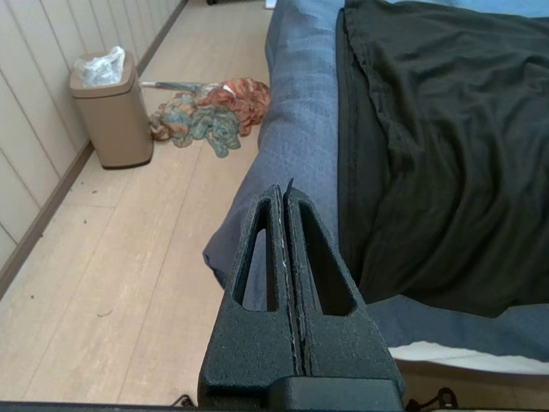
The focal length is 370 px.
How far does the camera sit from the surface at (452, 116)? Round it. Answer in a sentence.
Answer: The camera sees the surface at (452, 116) at a depth of 16 inches.
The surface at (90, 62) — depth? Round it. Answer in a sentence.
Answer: The surface at (90, 62) lies at roughly 43 inches from the camera.
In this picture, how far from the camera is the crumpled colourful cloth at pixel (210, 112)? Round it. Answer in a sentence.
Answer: The range from the camera to the crumpled colourful cloth at pixel (210, 112) is 56 inches.
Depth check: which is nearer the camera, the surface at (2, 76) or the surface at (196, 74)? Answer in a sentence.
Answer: The nearer to the camera, of the surface at (2, 76) and the surface at (196, 74), is the surface at (2, 76).
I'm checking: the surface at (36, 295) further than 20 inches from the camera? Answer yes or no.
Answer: yes
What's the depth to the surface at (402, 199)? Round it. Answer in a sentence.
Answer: Looking through the camera, the surface at (402, 199) is about 14 inches away.
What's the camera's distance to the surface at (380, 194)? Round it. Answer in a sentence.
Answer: The range from the camera to the surface at (380, 194) is 15 inches.
